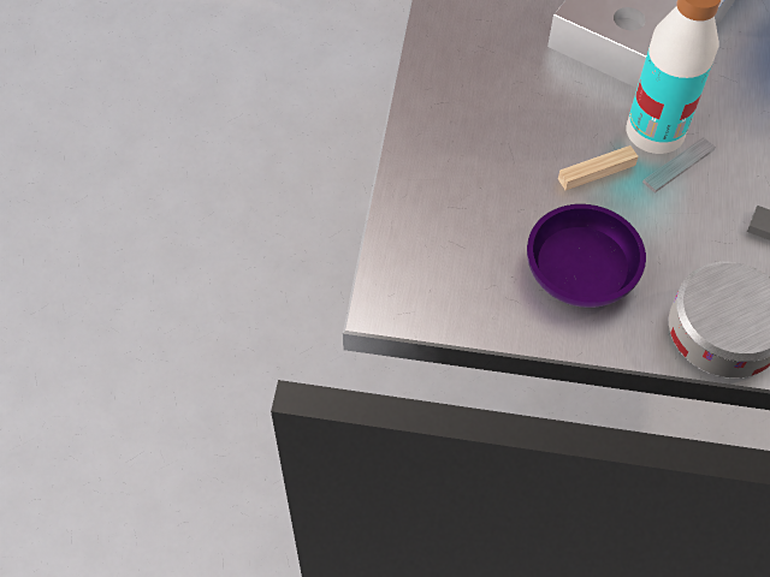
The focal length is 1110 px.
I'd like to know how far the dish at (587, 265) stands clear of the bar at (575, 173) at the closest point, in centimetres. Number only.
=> 3
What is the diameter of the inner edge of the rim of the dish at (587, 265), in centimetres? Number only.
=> 8
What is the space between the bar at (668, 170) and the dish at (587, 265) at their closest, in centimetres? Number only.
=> 6
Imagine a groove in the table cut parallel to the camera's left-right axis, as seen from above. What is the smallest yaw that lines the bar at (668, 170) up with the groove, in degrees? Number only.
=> 39
